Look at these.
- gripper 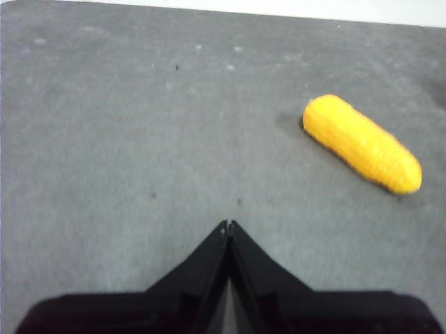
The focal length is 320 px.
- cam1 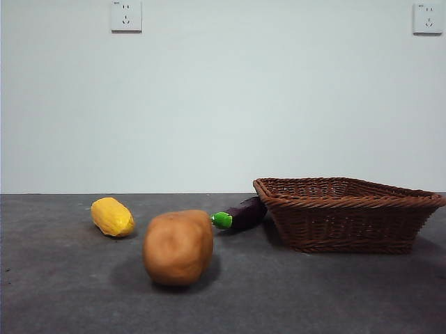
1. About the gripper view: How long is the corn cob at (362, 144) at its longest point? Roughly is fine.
0.14 m.
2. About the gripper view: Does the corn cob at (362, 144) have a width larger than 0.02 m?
Yes.
